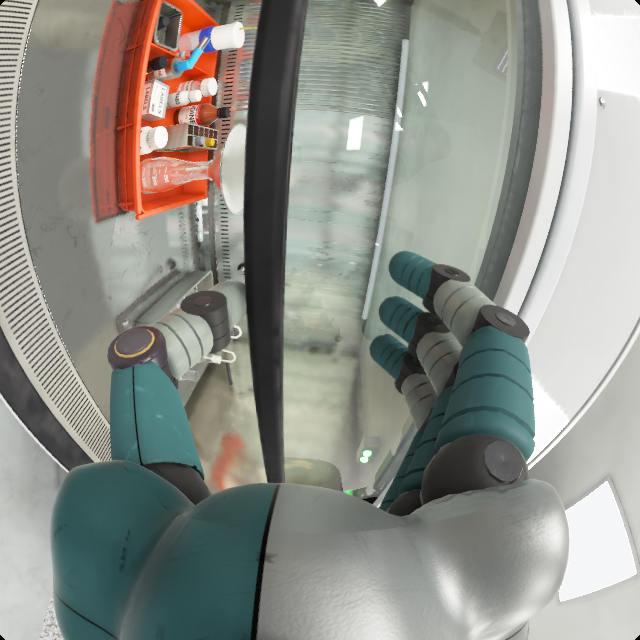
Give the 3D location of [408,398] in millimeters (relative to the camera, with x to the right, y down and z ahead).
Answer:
(62, 55, 176)

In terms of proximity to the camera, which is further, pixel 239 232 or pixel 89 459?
pixel 239 232

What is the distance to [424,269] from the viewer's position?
0.522 feet

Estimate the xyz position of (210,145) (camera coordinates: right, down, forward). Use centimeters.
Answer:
(-26.1, -41.5, 51.5)

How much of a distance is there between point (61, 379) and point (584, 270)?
0.764 m

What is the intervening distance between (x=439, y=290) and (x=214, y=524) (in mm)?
149

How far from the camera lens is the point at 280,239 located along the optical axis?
0.161 m

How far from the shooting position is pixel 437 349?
151 millimetres

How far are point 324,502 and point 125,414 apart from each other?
8.7 centimetres

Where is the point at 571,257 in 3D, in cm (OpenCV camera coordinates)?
(24.0, -6.0, 17.4)

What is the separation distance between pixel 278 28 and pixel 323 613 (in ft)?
0.678

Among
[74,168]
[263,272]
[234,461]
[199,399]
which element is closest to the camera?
[263,272]

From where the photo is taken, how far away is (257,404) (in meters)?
0.242

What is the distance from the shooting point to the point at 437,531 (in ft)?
0.120

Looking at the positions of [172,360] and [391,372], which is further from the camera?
[391,372]

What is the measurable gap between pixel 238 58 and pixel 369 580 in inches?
38.47

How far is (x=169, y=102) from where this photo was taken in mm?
419

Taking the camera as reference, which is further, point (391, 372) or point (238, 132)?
point (238, 132)

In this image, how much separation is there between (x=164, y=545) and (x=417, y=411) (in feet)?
0.535

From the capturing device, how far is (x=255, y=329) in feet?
0.634

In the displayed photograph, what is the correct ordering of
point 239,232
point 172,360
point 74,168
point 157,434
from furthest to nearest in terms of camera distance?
point 239,232 > point 74,168 > point 172,360 > point 157,434

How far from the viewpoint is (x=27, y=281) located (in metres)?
0.232

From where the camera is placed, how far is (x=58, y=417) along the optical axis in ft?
0.980
